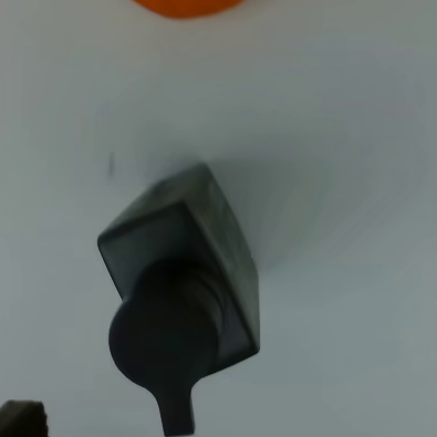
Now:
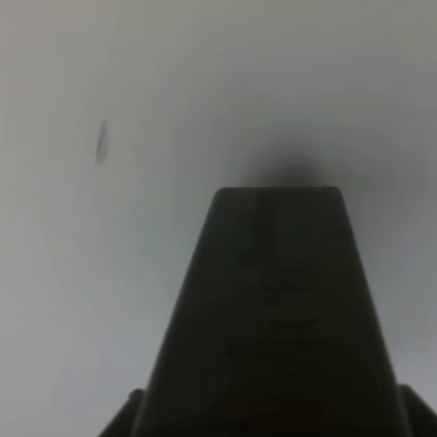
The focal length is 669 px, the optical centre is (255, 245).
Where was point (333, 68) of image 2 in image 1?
[249, 112]
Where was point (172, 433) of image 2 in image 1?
on the gripper
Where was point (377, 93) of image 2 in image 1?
[274, 124]
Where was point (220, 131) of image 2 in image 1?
[189, 150]
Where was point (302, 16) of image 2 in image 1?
[230, 85]
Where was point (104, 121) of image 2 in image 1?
[123, 149]
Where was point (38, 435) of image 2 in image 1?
[82, 357]
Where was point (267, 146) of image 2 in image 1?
[216, 158]
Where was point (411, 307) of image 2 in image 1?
[307, 248]
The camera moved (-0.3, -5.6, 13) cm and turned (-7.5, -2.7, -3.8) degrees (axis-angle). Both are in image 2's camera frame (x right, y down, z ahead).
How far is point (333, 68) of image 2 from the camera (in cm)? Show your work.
In image 1: (249, 112)
Lens distortion: small
With the camera's turn undone = (249, 112) rotated by (7.5, 2.7, 3.8) degrees = (293, 19)
Shift in y = 19 − 68 = -49 px
Pixels from centre = 19 − 245 = -226 px
Depth = (focal length × move down − pixels from centre × move ahead) ÷ shift = (669 × (-5.6) − (-226) × 13) ÷ (-49) = (-3746.4 − (-2938)) ÷ (-49) = -808.4 ÷ (-49) = 16.5 cm
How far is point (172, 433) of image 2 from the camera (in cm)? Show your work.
In image 1: it moves with the camera, so can't triangulate
Estimated depth ≈ 7.8 cm
